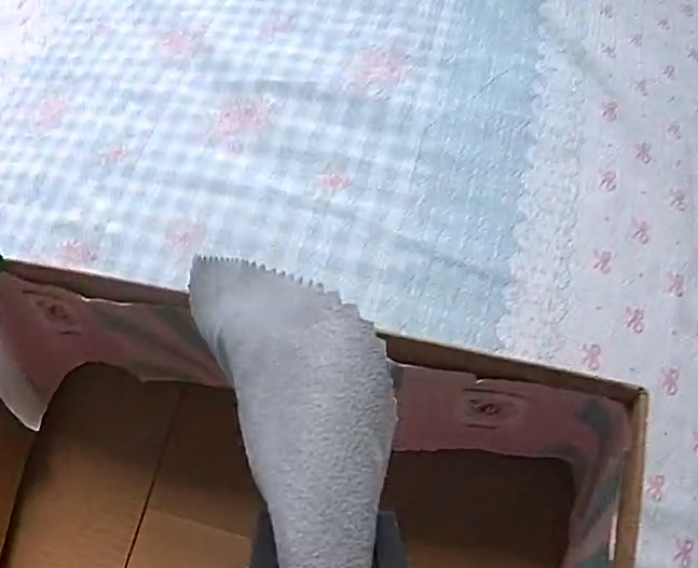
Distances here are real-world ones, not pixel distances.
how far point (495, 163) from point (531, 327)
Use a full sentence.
The direct distance between point (495, 163) and point (531, 327) works out to 4.5 inches.
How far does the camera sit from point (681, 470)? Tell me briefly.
The z-distance from the camera to point (681, 470) is 12.3 inches.
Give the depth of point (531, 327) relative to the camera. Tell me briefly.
The photo places point (531, 327) at a depth of 14.2 inches.
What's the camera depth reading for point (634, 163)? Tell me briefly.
Measured from the camera, point (634, 163) is 16.0 inches away.
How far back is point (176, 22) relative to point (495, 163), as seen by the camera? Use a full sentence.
The depth of point (176, 22) exceeds that of point (495, 163) by 4.2 inches.
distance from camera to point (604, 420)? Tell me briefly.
Point (604, 420) sits 10.2 inches from the camera.
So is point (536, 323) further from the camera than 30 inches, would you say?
no
